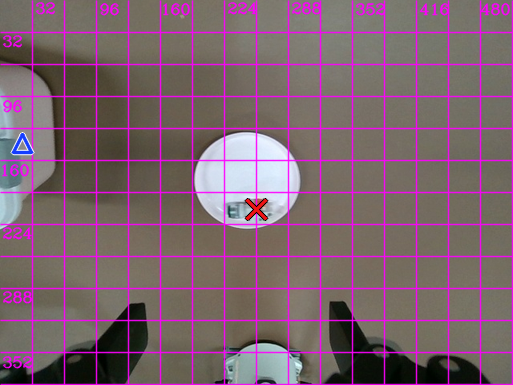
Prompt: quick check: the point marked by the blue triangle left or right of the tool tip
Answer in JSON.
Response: {"result": "left"}

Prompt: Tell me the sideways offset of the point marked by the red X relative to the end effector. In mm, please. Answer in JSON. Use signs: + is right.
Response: {"right_mm": 11}

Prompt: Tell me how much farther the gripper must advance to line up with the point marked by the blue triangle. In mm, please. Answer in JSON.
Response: {"result_mm": 268}

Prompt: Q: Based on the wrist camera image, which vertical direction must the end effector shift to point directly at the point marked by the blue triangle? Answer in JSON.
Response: {"result": "up"}

